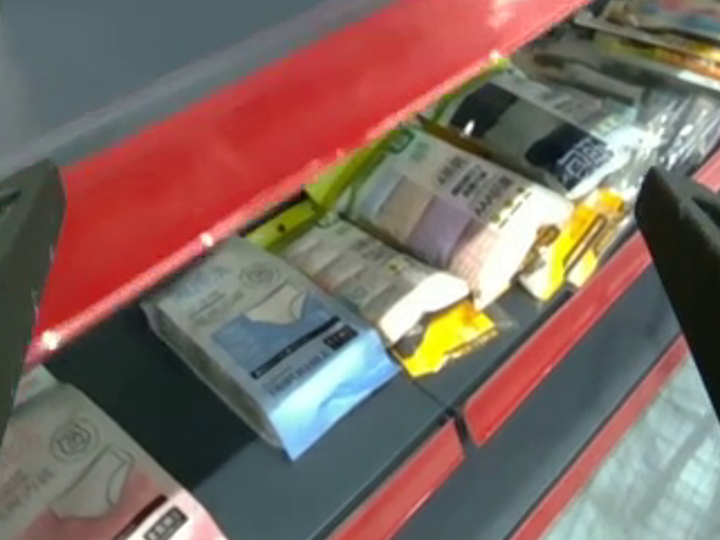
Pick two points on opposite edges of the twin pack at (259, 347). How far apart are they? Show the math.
Actual size: about 12.4 cm
Endpoints: (217, 391), (318, 289)
Size in pixels = sqrt((318 - 217)^2 + (391 - 289)^2) = 144 px
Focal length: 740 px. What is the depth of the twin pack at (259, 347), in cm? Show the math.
Depth = focal length * actual size / size in pixels = 740 * 12.4 / 144 = 63.7 cm
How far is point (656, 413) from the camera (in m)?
1.16
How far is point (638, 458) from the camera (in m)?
1.10
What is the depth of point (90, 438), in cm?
55.9
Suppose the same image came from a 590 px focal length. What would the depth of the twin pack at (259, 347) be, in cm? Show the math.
Depth = focal length * actual size / size in pixels = 590 * 12.4 / 144 = 50.8 cm
